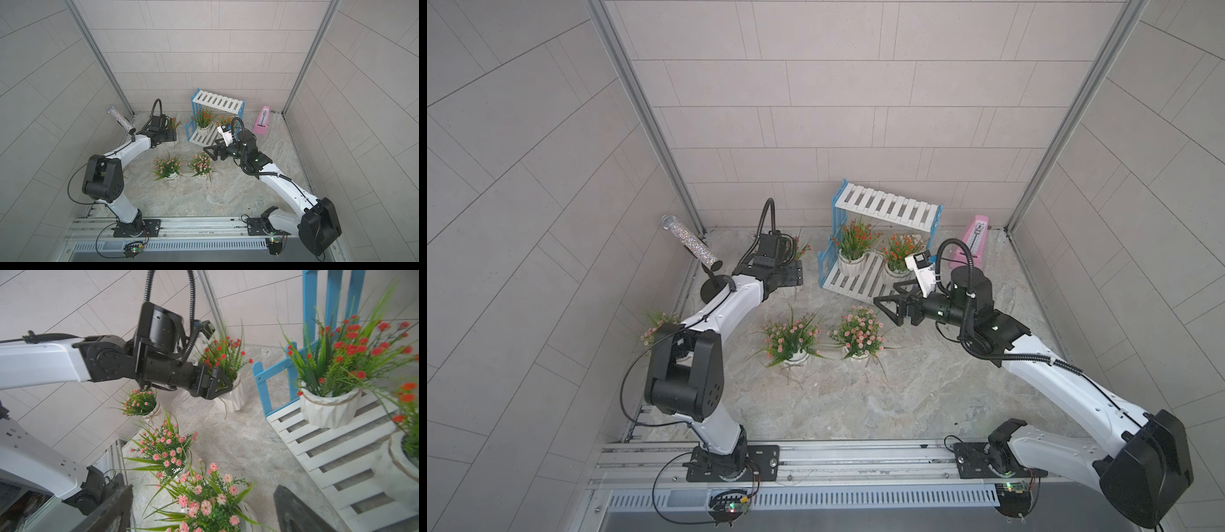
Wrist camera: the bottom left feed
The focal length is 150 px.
Query: does the tool need to go right to center on the orange-red plants @ <335, 360>
Yes or no?
Result: yes
Query: How far do you have to raise or lower the gripper, in its own frame, to point straight at the orange-red plants @ <335, 360>? [cm] Just the number. Count down as positive.
Result: -4.8
Query: From this vantage point, how far off is the orange-red plants @ <335, 360>? [cm] Just the number.
Result: 21.4
